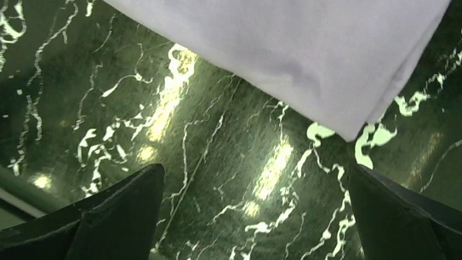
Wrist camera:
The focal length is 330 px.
the lavender cloth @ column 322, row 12 forward offset from the gripper tips along the tool axis (cm) = 12.9
L/R offset from the gripper to the lavender cloth (cm; count right as positive) = 4.6
